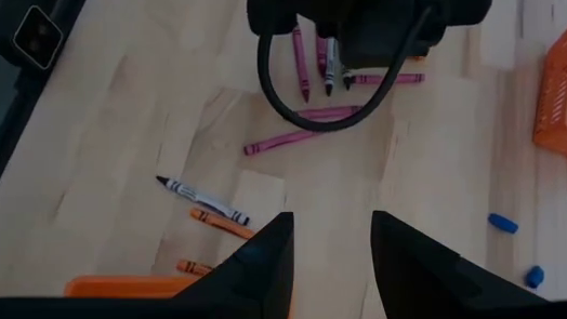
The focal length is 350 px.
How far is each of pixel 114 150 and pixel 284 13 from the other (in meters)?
0.195

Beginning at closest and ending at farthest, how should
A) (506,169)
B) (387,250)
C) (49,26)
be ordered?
(387,250), (49,26), (506,169)

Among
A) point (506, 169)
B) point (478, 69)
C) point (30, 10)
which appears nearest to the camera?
point (30, 10)

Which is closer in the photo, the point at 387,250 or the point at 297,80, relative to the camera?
the point at 387,250

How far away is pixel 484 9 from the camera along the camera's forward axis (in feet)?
0.851

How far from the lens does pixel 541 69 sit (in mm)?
393

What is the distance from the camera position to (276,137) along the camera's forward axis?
0.341 m

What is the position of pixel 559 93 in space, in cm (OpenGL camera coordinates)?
(27.9, 6.6, -34.3)

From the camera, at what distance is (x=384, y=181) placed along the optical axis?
338 mm

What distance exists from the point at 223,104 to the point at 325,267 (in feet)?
0.598

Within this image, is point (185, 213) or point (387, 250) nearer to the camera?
point (387, 250)

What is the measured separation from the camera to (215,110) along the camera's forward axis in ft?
1.136

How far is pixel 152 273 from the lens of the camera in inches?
11.71

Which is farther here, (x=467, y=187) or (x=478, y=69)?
(x=478, y=69)

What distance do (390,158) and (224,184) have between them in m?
0.163

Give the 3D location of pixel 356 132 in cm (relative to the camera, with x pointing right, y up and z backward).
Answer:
(7.3, 2.7, -35.1)

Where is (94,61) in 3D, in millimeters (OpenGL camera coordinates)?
(-185, 96, -352)

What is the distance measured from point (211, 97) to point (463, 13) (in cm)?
23.0

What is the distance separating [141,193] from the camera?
0.317 meters

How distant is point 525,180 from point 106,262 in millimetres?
405

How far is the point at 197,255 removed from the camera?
305 millimetres

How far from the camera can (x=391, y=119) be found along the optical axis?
35.9 cm

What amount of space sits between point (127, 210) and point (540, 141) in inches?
16.21
